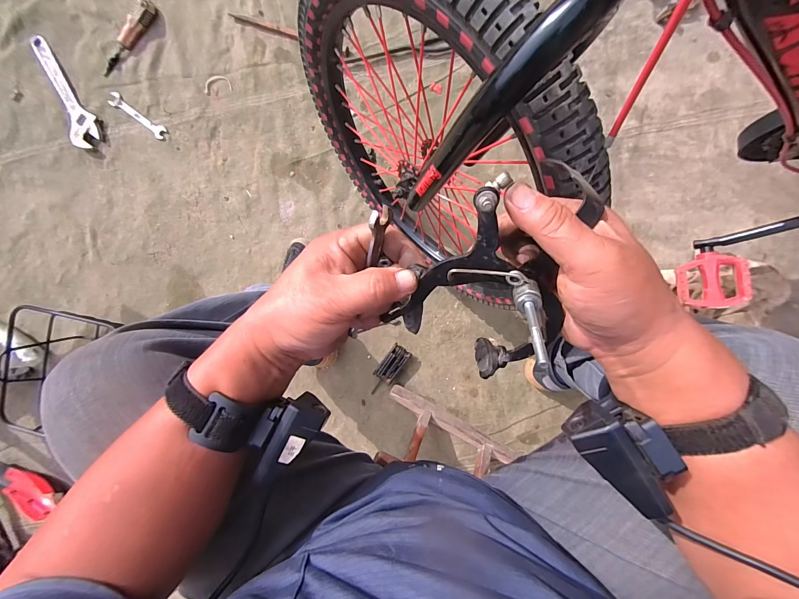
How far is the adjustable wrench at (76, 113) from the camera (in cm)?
73.3
